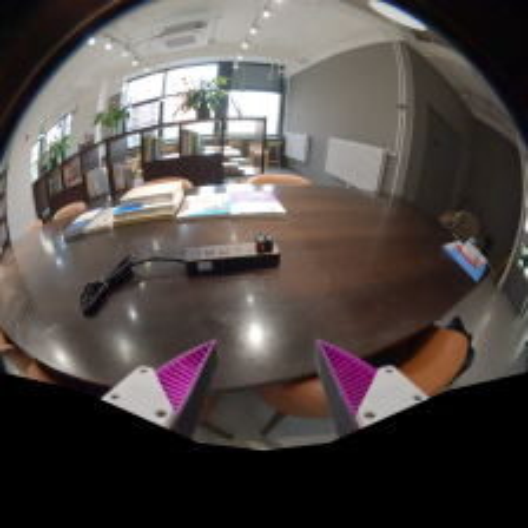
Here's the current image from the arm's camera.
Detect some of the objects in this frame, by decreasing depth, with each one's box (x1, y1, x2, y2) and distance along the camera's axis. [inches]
- white radiator: [285, 132, 309, 163]; 187.2 in
- white radiator: [325, 137, 387, 191]; 102.9 in
- orange chair: [248, 174, 311, 186]; 46.9 in
- stack of books: [113, 182, 184, 226]; 26.7 in
- power strip: [186, 243, 280, 276]; 18.2 in
- coiled black cable: [80, 255, 184, 316]; 13.4 in

